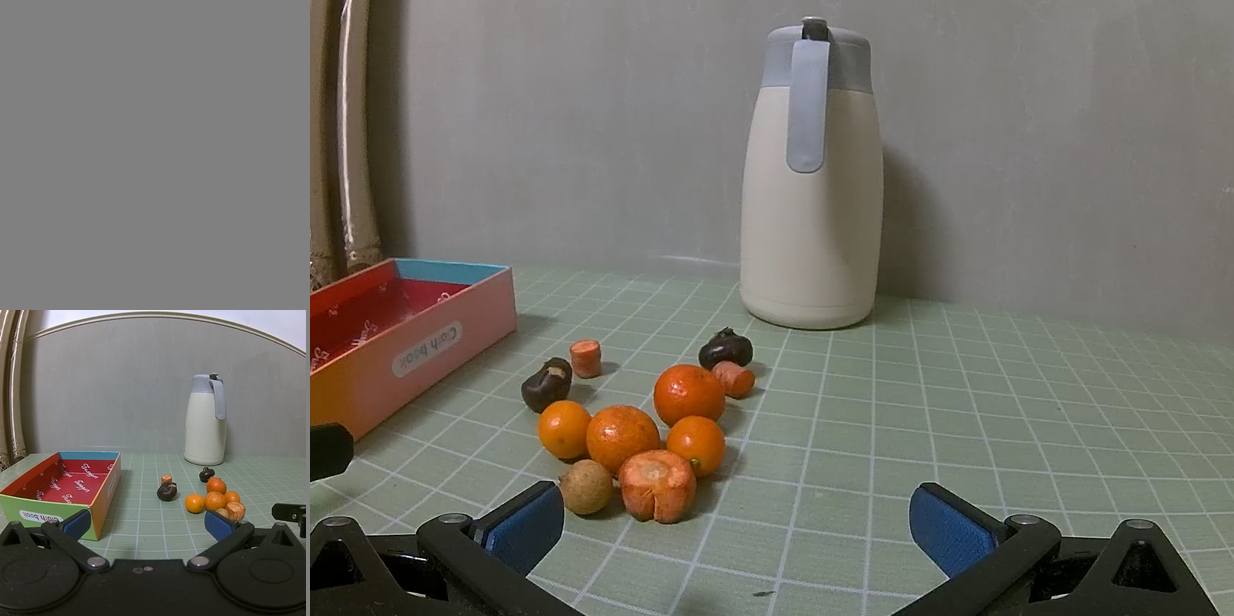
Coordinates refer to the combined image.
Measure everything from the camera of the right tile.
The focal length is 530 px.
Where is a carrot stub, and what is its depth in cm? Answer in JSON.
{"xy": [658, 484], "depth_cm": 23.5}
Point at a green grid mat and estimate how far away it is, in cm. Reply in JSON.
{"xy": [951, 437], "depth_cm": 30.8}
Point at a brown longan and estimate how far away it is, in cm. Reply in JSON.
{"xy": [586, 487], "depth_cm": 23.2}
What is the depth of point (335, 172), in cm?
62.3
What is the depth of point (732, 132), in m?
0.556
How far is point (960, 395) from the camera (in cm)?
35.7
